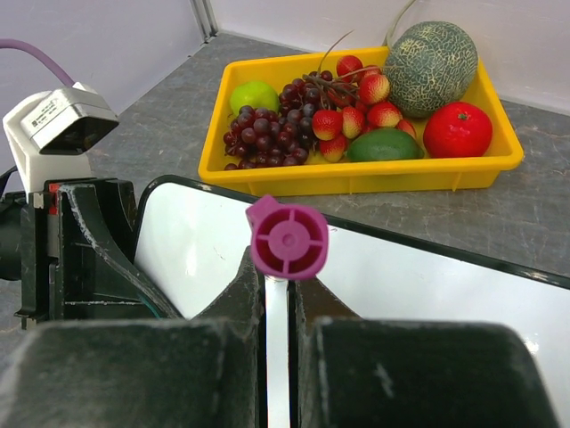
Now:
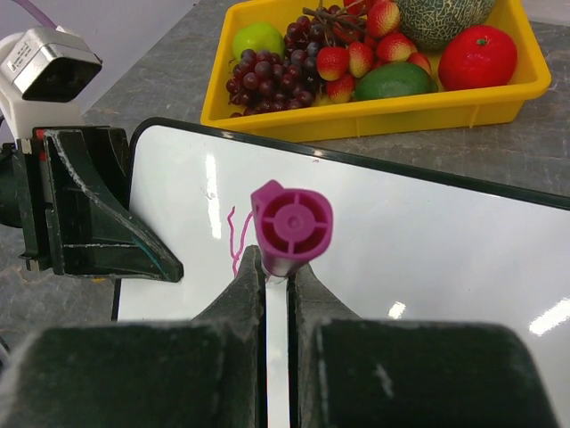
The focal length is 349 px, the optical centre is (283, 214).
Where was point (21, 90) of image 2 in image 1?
[40, 145]
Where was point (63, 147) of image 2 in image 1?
[77, 203]
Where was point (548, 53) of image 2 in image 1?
[515, 128]
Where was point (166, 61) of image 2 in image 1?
[159, 108]
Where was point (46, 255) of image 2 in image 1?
[44, 313]
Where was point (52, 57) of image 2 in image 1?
[77, 116]
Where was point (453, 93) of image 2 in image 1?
[439, 160]
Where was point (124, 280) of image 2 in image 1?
hidden
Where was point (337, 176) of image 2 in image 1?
[355, 246]
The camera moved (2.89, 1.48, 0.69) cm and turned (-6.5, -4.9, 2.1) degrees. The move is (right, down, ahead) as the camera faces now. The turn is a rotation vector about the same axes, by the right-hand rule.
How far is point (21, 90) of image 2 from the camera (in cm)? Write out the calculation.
Same point in image 1: (40, 145)
Lens distortion: small
Corrected for the turn = (40, 145) rotated by (6.5, 4.9, -2.1) degrees = (73, 116)
Parallax in x = 73 − 21 = 52 px
Pixels from centre = 73 − 283 = -210 px
Depth = (focal length × move right − pixels from centre × move ahead) / parallax = (349 × 2.89 − (-210) × 0.69) / 52 = (1008.61 − (-144.9)) / 52 = 1153.51 / 52 = 22.2 cm
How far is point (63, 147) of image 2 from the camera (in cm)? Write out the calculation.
Same point in image 1: (77, 203)
Lens distortion: small
Corrected for the turn = (77, 203) rotated by (6.5, 4.9, -2.1) degrees = (113, 171)
Parallax in x = 113 − 63 = 50 px
Pixels from centre = 113 − 283 = -170 px
Depth = (focal length × move right − pixels from centre × move ahead) / parallax = (349 × 2.89 − (-170) × 0.69) / 50 = (1008.61 − (-117.3)) / 50 = 1125.91 / 50 = 22.5 cm
